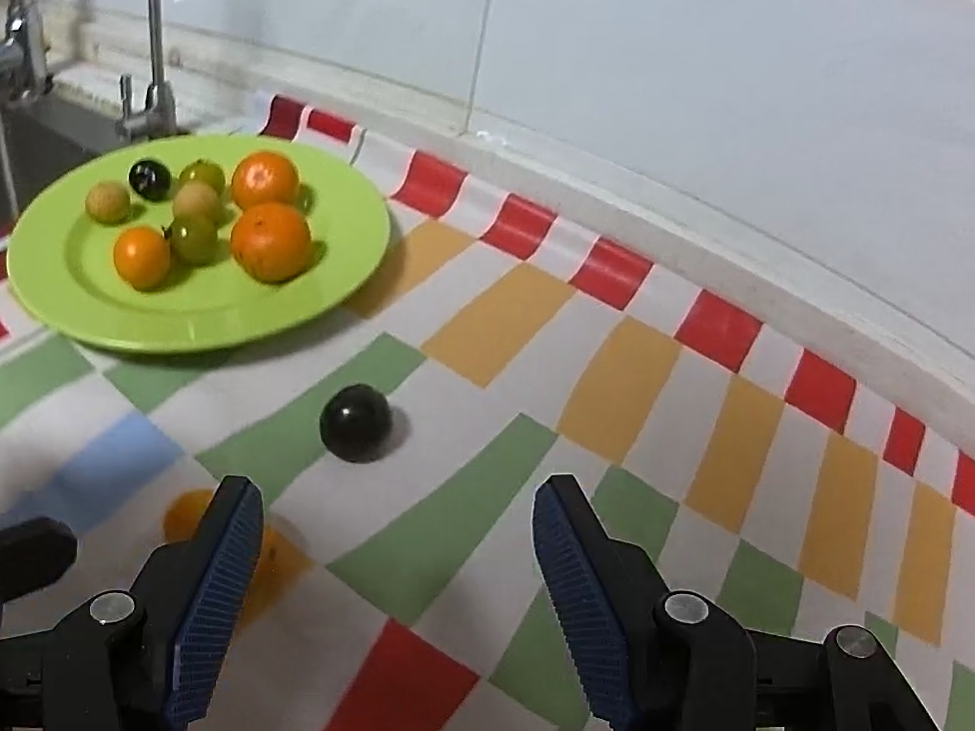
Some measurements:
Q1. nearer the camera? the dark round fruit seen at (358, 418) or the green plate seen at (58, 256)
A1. That would be the dark round fruit.

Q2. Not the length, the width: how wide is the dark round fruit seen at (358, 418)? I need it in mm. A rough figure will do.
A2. Around 28 mm across.

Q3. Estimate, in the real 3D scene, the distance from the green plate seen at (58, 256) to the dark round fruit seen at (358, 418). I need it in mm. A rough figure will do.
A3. Straight line: 201 mm.

